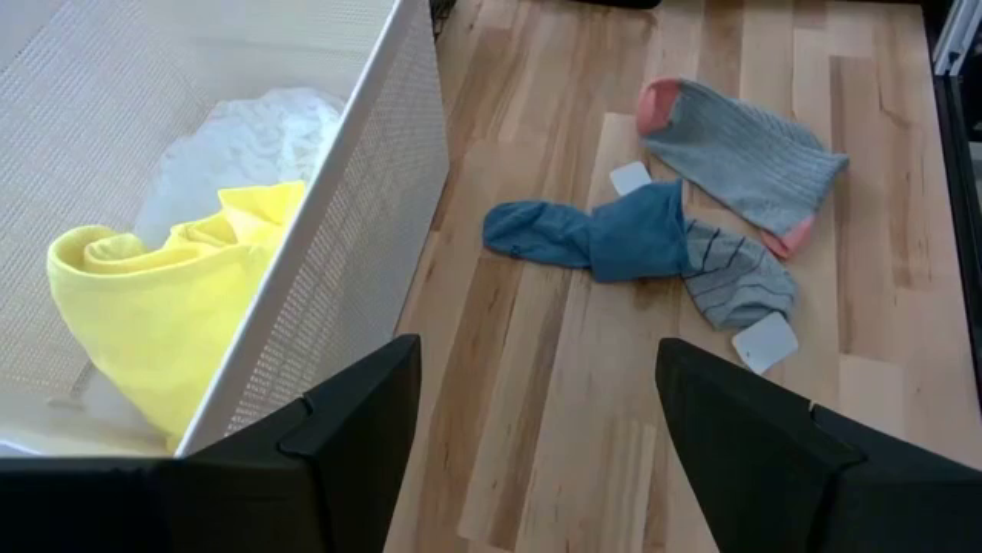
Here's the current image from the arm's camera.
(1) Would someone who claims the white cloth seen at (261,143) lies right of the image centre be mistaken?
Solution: yes
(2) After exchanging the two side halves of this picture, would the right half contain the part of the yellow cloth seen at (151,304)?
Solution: yes
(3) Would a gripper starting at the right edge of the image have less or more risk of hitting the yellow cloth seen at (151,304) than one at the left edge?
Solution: less
